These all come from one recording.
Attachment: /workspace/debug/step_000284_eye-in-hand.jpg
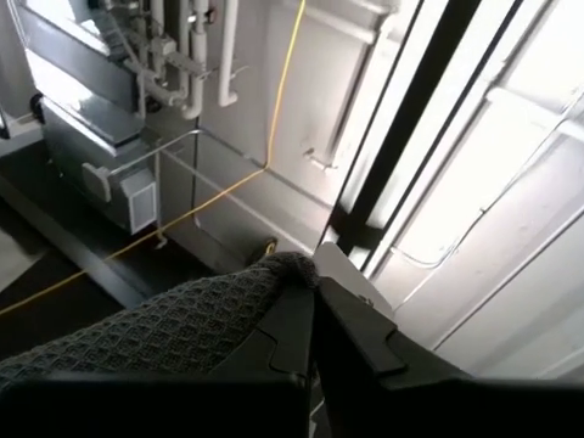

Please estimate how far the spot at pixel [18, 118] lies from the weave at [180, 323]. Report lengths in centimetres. 375 centimeters
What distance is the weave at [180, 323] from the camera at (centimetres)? 10 centimeters
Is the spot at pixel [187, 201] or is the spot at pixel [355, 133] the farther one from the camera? the spot at pixel [187, 201]
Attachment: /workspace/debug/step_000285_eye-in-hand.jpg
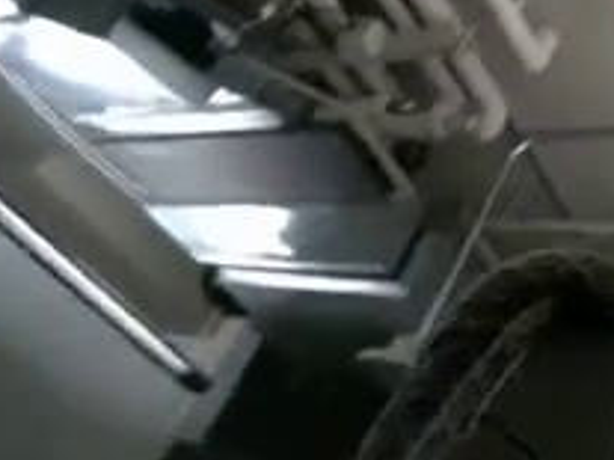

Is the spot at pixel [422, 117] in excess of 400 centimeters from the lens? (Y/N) N
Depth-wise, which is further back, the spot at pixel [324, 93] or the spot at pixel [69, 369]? the spot at pixel [69, 369]
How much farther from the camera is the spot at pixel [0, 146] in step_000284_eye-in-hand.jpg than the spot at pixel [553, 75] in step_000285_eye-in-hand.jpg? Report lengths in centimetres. 79 centimeters
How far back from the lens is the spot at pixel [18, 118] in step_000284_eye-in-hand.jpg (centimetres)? 303 centimeters
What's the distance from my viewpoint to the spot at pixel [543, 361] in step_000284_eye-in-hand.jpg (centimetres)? 204 centimeters
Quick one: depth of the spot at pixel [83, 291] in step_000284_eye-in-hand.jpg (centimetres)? 284 centimeters
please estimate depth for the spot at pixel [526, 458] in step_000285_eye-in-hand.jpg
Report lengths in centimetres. 7 centimeters
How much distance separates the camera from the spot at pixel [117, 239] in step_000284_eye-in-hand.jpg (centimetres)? 316 centimeters
